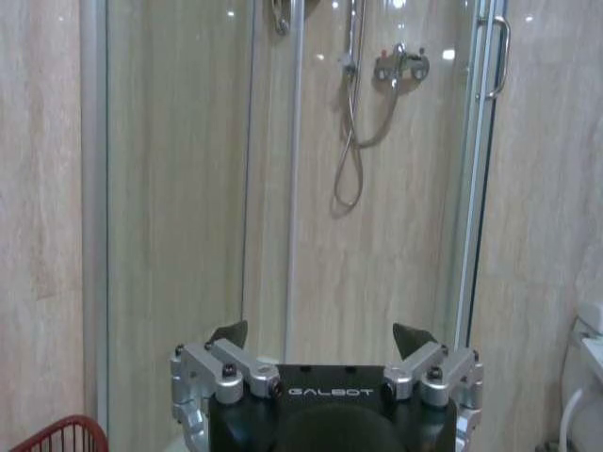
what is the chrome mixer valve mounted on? It's mounted on the beige wall inside the shower.
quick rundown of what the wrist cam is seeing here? It's a bathroom with beige stone-look walls and a glass shower enclosure in front of the gripper. Inside the shower there's a chrome wall fitting with a hanging flexible hose. Part of a red slatted item shows at the bottom left, and part of a white fixture with a white hose is at the right edge.
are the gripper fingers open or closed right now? open
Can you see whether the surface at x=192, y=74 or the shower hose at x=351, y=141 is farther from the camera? The shower hose at x=351, y=141
